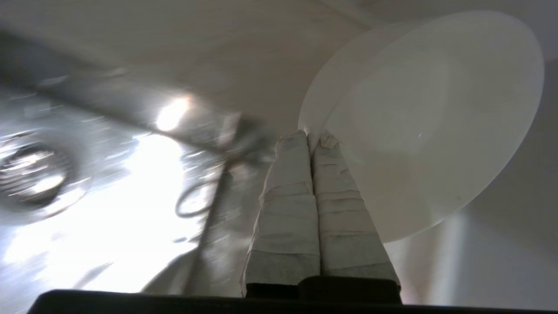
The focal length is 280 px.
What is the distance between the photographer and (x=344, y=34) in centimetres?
28.1

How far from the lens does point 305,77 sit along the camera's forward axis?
30.3cm

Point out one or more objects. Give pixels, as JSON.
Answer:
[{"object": "white bowl", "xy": [432, 121]}]
